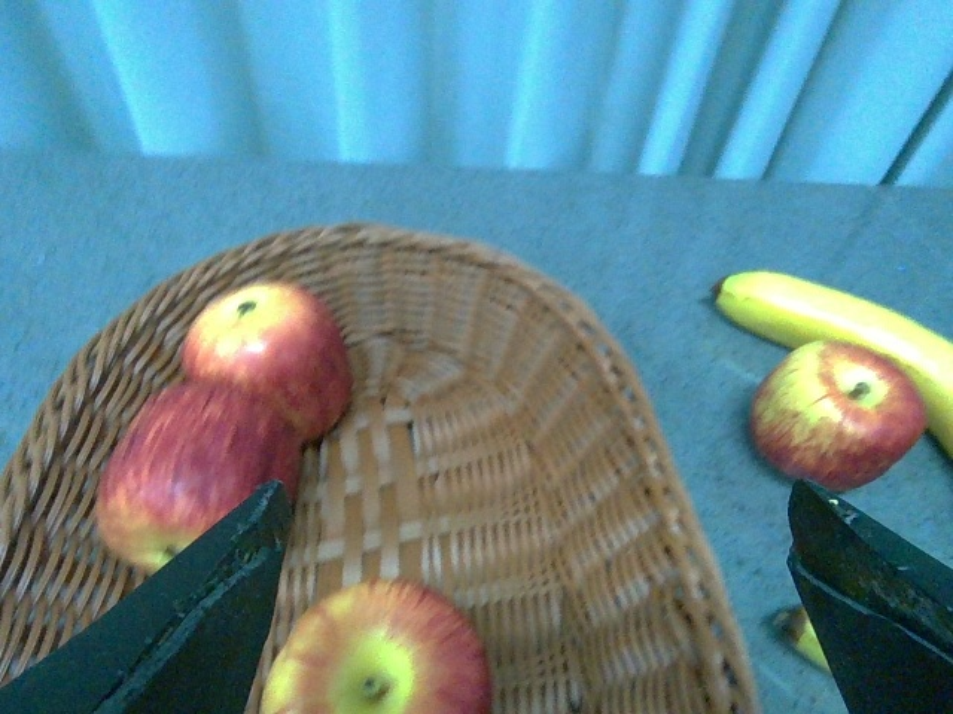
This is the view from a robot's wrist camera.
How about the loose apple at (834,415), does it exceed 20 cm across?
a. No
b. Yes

a.

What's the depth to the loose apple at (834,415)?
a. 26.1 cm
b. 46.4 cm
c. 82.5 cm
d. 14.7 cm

a.

